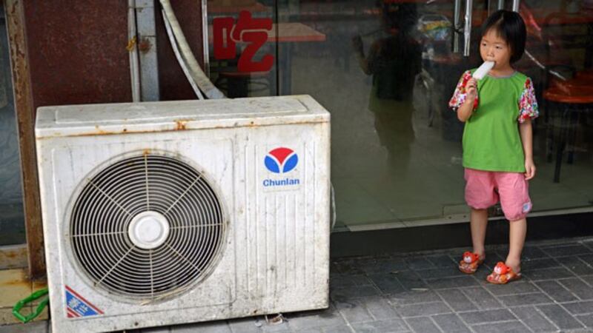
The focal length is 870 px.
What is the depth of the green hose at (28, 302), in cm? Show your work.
Edges: (12, 313), (48, 291)
Actual size ≈ 21.3 cm
Size in the image = √((48 - 12)² + (313 - 291)²) = 42 px
Distance = focal length × actual size / size in the image = 870 × 21.3 / 42 = 441.2 cm
